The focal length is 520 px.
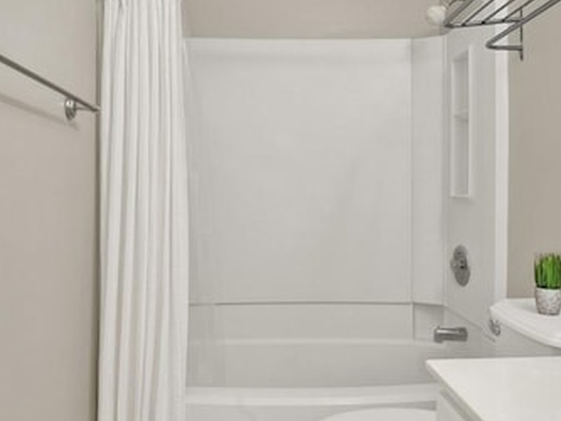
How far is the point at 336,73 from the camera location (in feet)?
8.50

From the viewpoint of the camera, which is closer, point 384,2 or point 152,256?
point 152,256

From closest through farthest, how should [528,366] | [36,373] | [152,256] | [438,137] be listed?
[528,366], [36,373], [152,256], [438,137]

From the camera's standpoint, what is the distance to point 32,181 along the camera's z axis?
4.51 ft

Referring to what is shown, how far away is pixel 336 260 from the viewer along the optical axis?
2628mm

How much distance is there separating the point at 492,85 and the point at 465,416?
1.40 m

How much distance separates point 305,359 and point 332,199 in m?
0.80

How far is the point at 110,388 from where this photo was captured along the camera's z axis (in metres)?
1.82

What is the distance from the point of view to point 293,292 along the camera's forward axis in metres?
2.61

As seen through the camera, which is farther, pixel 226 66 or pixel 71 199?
pixel 226 66

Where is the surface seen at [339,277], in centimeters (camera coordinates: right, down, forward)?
(29, 33, 262)

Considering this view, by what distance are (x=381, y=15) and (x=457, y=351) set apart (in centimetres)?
167

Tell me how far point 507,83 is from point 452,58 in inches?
21.2

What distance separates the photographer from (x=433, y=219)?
2.53 m

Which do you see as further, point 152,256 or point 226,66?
point 226,66

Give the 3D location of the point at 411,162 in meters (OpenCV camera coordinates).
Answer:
(0.65, -0.24, 2.60)

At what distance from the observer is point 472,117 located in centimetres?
210

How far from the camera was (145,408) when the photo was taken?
5.99ft

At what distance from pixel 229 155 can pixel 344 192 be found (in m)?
0.60

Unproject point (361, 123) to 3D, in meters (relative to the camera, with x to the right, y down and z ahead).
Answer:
(0.40, -0.43, 2.60)

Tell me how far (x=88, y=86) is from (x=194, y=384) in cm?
116

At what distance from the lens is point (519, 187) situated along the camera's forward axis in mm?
1822

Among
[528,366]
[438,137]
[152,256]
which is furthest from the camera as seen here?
[438,137]
